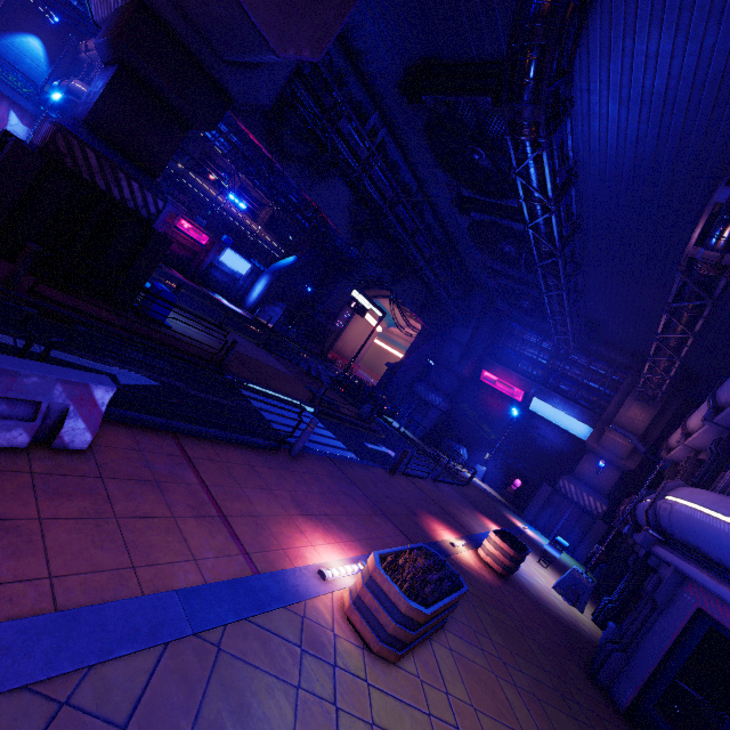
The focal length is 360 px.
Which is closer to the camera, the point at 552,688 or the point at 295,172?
the point at 552,688

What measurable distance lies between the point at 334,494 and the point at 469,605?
141 inches

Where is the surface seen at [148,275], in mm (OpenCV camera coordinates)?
(-6893, -2856, 11641)

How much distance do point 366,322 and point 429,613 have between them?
158 ft

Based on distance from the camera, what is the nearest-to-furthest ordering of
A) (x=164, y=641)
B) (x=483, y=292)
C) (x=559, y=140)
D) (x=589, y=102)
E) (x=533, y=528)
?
1. (x=164, y=641)
2. (x=559, y=140)
3. (x=589, y=102)
4. (x=533, y=528)
5. (x=483, y=292)

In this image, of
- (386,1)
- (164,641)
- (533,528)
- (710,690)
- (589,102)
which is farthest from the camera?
(533,528)

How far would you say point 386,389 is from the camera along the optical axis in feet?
107

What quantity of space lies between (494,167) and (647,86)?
5.09m

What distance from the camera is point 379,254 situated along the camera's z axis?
2427 cm

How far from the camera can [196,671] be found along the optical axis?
10.3 ft

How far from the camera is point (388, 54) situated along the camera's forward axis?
13336mm

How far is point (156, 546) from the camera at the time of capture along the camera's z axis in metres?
4.06

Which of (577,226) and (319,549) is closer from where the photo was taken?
(319,549)

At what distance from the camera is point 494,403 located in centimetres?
3089

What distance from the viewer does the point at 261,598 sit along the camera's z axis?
4.29m

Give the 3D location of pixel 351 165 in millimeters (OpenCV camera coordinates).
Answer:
(-563, -8550, 15680)

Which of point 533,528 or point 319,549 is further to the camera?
point 533,528

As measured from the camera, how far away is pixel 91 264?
28.6ft

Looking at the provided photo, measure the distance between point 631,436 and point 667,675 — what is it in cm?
803

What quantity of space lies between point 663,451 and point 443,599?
2167 centimetres

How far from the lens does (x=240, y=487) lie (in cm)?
625

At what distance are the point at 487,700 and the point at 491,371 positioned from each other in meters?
27.5

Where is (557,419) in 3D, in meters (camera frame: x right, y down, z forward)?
(14.61, 4.12, 27.75)
